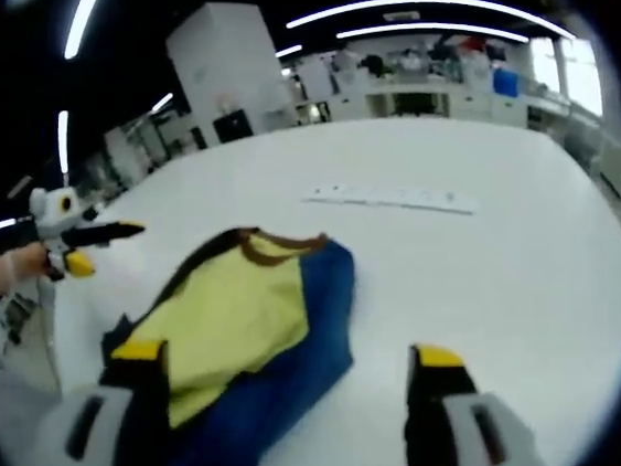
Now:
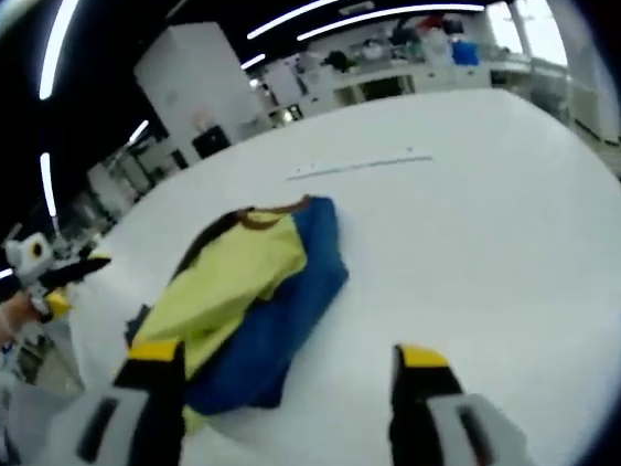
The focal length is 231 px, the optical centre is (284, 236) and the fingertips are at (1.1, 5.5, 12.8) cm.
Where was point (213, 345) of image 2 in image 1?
[194, 408]
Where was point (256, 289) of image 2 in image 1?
[242, 362]
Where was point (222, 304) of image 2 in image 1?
[204, 365]
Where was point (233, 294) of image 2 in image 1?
[217, 356]
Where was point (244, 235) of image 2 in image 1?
[242, 266]
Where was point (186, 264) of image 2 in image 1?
[171, 290]
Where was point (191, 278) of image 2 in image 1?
[173, 316]
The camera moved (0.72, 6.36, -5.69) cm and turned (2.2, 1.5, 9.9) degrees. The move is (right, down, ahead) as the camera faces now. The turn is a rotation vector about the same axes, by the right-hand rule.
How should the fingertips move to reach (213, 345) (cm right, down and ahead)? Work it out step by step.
Same point in image 1: (194, 408)
Lens distortion: too large to triangulate
Estimated depth: about 17.9 cm
Right of the camera: about -6.2 cm
Down from the camera: about 9.4 cm
From the fingertips = (right, down, depth) - fingertips = (-6.2, 9.4, 17.9) - (1.1, 5.5, 12.8) = (-7.3, 3.9, 5.1) cm
Is that point where the fingertips would close? no
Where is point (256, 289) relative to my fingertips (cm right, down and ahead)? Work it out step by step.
Same point in image 1: (242, 362)
Lens distortion: too large to triangulate
Estimated depth: about 21.8 cm
Right of the camera = (x - centre x) * depth / focal length = (256 - 284) * 21.8 / 231 = -2.6 cm
Down from the camera = (y - centre y) * depth / focal length = (289 - 236) * 21.8 / 231 = 5.0 cm
From the fingertips = (right, down, depth) - fingertips = (-2.6, 5.0, 21.8) - (1.1, 5.5, 12.8) = (-3.7, -0.5, 9.0) cm
Is that point where the fingertips would close? no
